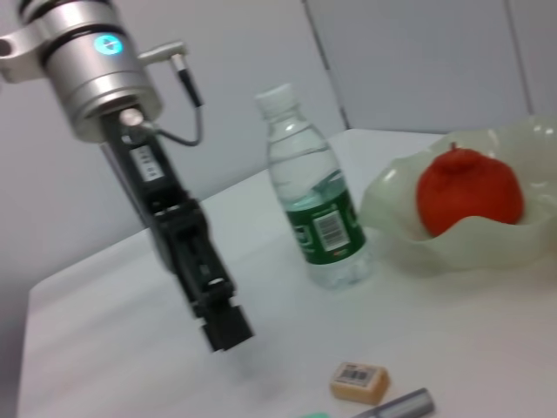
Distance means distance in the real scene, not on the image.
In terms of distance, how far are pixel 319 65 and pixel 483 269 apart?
599 mm

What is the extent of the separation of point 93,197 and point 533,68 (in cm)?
62.8

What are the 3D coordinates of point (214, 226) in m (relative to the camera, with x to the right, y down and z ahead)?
(-0.098, 0.023, 0.735)

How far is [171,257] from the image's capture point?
31.9 cm

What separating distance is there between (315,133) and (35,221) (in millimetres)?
545

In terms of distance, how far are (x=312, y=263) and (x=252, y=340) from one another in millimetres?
82

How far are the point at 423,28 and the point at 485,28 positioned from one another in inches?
3.93

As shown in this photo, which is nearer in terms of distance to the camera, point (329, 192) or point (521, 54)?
point (329, 192)

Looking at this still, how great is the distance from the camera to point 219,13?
83.8 centimetres

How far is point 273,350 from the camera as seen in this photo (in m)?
0.414

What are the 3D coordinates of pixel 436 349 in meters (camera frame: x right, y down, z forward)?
(0.099, 0.092, 0.348)

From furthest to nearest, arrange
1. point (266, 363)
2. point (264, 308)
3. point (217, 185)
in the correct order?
point (217, 185)
point (264, 308)
point (266, 363)

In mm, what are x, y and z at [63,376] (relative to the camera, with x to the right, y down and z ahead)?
(-207, 157, 500)

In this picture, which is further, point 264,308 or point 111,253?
point 111,253

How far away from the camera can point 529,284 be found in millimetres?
375

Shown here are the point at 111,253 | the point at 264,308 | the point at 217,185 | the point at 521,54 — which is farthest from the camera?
the point at 217,185

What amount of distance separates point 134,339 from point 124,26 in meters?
0.493

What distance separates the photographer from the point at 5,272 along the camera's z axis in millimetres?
791

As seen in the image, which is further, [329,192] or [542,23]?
[542,23]

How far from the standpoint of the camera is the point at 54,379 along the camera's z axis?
503 mm

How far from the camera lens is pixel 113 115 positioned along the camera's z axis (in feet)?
1.072

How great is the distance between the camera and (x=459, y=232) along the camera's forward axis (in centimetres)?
36.3

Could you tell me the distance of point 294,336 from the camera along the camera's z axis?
42.2 cm
